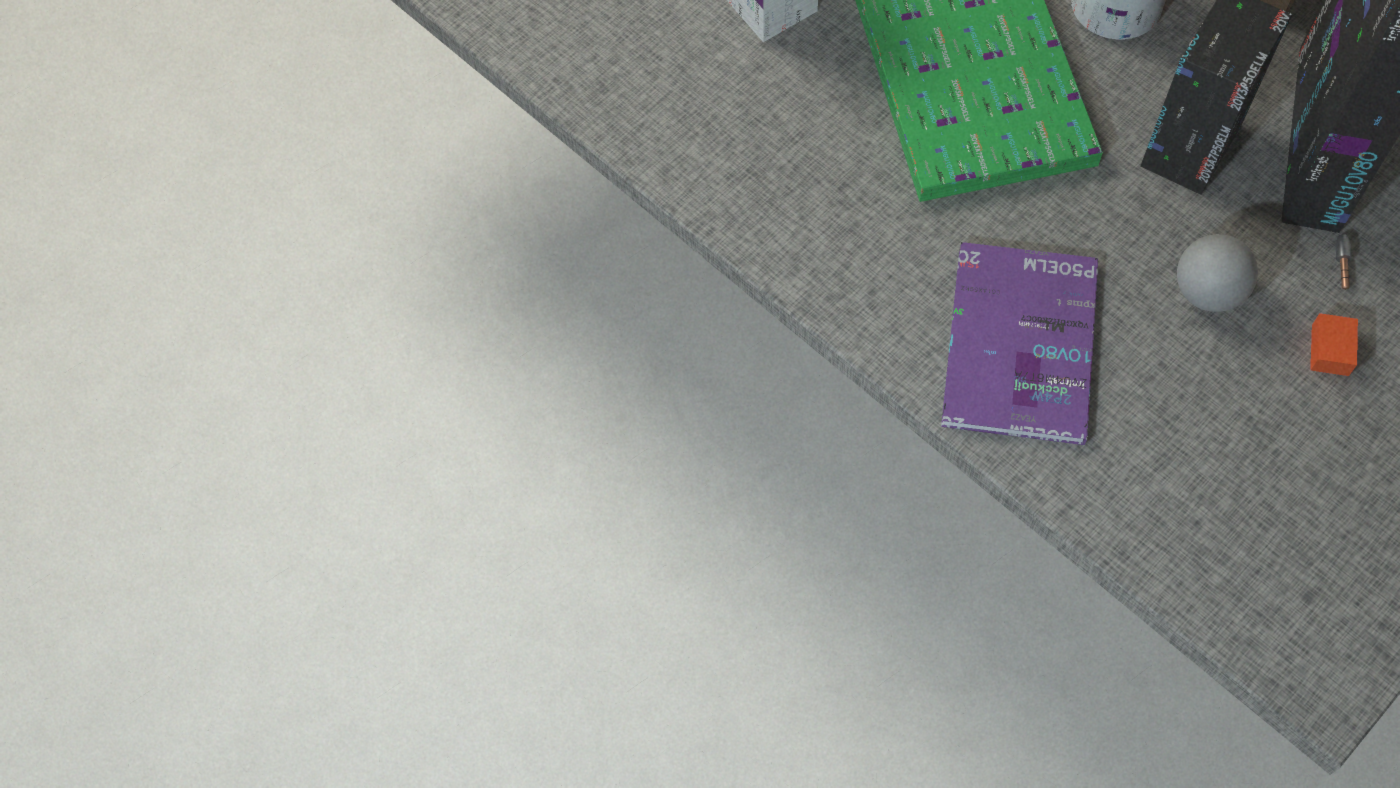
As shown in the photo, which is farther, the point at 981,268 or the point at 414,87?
the point at 414,87

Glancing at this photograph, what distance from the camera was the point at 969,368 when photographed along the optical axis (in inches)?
54.87

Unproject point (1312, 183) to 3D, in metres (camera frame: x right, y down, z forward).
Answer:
(0.526, -0.181, 1.398)

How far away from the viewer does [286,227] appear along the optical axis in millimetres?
2262

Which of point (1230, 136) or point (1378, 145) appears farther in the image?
point (1230, 136)

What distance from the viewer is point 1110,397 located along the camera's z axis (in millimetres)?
1392

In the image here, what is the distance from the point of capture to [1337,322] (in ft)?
4.56

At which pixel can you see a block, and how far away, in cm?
(1334, 344), 138.2 cm

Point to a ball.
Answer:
[1217, 273]

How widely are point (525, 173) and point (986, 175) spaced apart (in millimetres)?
971

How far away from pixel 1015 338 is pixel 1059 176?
0.597ft

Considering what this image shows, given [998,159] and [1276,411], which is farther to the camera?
[998,159]

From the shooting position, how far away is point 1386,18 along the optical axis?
1220 millimetres

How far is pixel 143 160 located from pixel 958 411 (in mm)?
1425

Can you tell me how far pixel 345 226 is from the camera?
2259 mm

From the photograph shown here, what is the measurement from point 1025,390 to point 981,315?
8.0 centimetres

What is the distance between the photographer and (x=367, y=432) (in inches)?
83.55

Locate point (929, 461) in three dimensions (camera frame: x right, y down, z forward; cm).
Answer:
(29.3, 8.6, 207.7)

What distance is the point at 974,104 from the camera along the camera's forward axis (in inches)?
58.94
